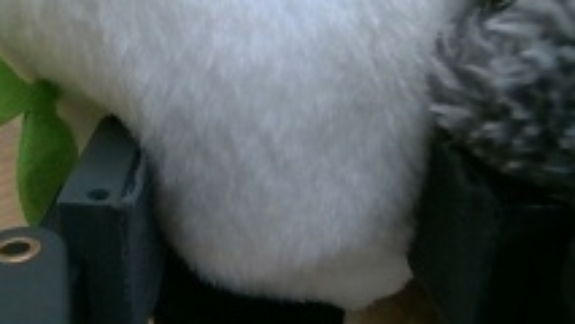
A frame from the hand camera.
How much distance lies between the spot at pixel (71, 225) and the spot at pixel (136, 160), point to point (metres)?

~0.015 m

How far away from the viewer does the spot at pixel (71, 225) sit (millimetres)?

~70 mm

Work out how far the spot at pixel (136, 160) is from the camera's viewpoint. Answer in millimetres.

~82 mm

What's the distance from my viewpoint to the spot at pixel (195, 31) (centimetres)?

~7.3 cm

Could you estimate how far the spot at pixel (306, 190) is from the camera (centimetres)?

~8.0 cm

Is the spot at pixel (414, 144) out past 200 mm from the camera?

nope

